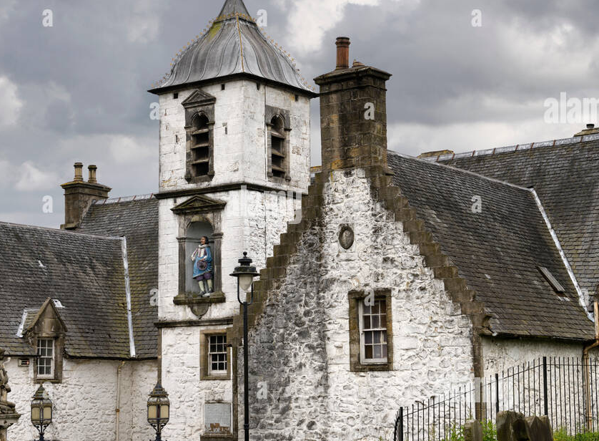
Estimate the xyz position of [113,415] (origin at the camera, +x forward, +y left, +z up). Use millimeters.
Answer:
(37020, 5974, -6251)

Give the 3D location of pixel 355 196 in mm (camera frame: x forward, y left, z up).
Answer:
(25312, -1219, 520)

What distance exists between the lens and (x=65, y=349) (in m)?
35.3

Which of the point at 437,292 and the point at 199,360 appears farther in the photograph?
the point at 199,360

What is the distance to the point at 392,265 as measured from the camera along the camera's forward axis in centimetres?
2456

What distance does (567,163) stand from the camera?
105 ft

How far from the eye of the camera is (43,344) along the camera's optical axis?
35.1 m

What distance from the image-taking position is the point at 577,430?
77.7 ft

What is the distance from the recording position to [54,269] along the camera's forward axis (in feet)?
124

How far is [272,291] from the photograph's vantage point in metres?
26.4

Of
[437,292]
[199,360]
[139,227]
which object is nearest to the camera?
[437,292]

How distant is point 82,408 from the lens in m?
35.8

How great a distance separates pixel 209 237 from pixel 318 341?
1131 centimetres

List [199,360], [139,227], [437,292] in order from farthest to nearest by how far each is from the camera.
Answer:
[139,227], [199,360], [437,292]

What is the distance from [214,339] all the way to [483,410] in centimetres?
1379

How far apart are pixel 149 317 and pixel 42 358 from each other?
4.79m

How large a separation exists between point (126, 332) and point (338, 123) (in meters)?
15.3

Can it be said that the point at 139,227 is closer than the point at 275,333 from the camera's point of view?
No

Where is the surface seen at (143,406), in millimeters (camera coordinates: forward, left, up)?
(37117, 5019, -5963)

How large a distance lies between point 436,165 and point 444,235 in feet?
13.9

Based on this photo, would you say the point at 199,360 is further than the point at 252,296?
Yes

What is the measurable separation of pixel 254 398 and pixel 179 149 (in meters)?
12.6

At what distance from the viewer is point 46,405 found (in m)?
29.9
